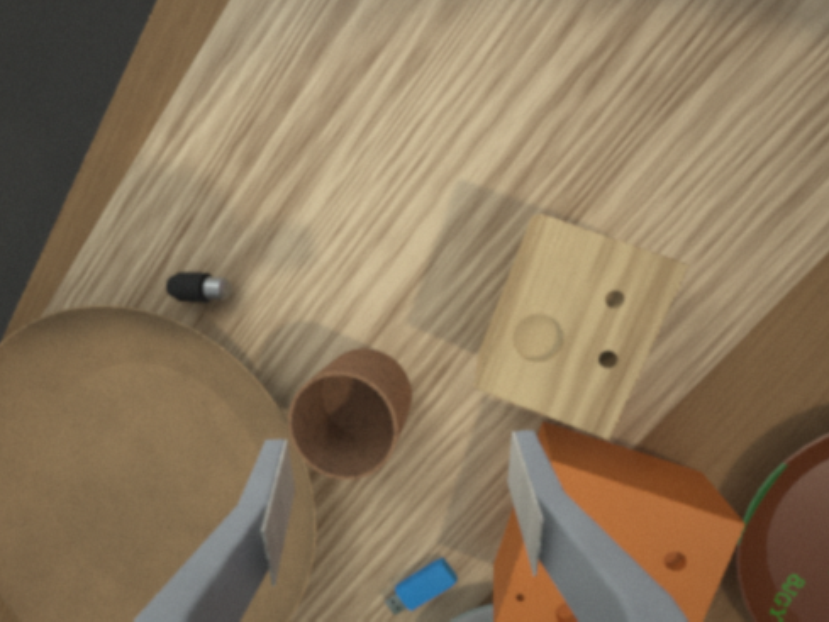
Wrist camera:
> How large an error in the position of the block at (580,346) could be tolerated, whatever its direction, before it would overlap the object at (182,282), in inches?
6.3 inches
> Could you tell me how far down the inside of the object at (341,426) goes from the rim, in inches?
2.0 inches
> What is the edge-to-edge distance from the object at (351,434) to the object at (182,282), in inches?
3.0 inches
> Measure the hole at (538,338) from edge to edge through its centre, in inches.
0.9 inches
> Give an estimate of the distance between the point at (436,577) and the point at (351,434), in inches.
4.1 inches
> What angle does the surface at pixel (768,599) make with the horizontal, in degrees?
25°
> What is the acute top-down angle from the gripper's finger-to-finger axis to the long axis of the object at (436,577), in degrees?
37°
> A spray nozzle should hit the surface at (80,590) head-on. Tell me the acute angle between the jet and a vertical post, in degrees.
26°
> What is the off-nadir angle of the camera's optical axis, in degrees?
13°
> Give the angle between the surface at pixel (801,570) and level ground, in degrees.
0°
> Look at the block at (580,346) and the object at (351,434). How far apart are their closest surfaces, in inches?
1.8 inches
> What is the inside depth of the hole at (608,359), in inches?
0.5 inches
